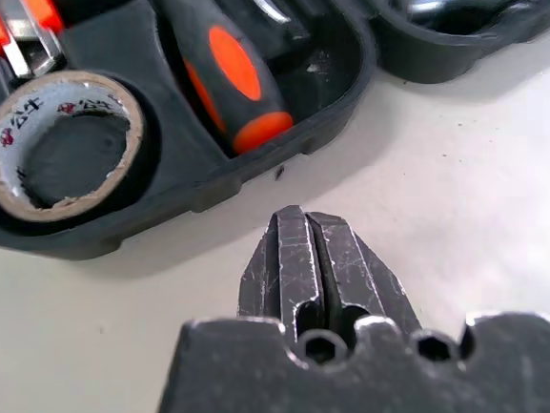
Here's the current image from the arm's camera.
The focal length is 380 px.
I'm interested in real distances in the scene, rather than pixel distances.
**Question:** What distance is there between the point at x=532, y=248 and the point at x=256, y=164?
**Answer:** 0.098 meters

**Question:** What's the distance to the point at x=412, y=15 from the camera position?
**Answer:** 0.136 meters

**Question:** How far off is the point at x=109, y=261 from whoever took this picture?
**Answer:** 0.130 meters

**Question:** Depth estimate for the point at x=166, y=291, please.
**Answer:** 0.126 meters

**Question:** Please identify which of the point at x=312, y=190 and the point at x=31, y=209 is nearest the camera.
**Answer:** The point at x=31, y=209

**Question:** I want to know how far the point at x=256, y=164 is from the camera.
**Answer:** 0.115 meters

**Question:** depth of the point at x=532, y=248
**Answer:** 0.128 meters

